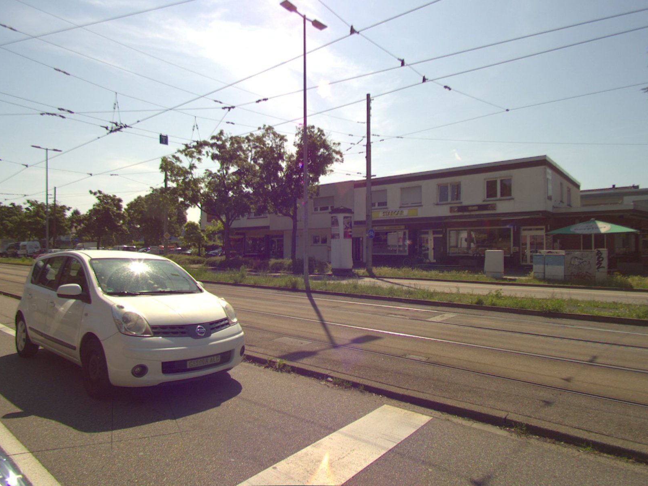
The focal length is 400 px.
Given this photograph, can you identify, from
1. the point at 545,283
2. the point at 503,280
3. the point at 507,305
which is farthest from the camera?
the point at 503,280

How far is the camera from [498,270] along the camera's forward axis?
21434 millimetres

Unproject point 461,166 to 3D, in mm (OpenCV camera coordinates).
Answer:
(9398, -5094, 28226)

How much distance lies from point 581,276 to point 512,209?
8139mm

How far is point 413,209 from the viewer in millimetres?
30523

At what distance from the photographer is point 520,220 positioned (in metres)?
27.9

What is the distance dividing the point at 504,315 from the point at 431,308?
1709 mm

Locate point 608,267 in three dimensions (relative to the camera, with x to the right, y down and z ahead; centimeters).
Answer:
(1231, 102, 1830)

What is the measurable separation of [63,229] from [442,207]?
197 ft

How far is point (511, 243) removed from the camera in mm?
28084

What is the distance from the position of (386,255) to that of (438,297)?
22.4 meters

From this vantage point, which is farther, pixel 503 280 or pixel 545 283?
pixel 503 280

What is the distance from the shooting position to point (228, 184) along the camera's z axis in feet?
112

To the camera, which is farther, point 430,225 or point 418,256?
point 430,225

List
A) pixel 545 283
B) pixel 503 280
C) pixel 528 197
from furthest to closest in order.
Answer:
pixel 528 197 → pixel 503 280 → pixel 545 283

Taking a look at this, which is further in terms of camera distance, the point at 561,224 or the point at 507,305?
the point at 561,224

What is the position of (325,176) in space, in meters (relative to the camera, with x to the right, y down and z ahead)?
(0.06, -5.13, 32.22)

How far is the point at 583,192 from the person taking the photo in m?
42.5

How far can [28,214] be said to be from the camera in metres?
65.4

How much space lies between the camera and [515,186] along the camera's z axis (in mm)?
26239

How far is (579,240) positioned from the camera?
26940 millimetres

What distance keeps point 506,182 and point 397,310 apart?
78.9 ft

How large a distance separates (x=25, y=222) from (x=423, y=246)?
233 feet
